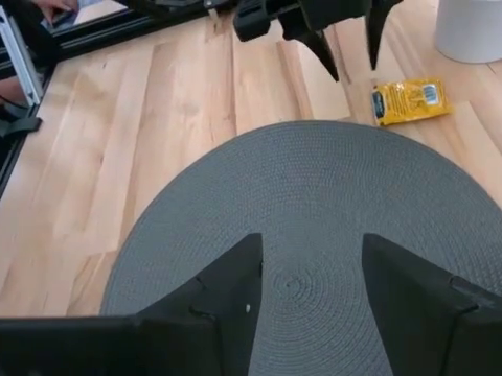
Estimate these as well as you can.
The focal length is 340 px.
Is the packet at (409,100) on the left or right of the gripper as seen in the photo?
right
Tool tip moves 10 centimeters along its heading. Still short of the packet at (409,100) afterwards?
Yes.
